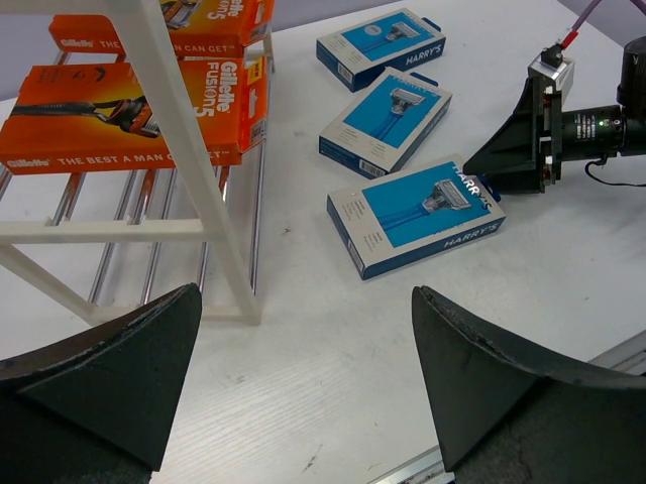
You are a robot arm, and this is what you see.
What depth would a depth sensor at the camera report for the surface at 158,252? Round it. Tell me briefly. 19 in from the camera.
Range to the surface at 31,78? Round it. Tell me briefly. The camera is 13 in from the surface at 31,78.
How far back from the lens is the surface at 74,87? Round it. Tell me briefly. Somewhere near 13 in.
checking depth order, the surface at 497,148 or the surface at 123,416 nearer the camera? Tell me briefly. The surface at 123,416 is closer.
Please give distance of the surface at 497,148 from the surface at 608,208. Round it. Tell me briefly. My estimate is 8 in.
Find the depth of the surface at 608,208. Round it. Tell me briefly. It's about 21 in away.
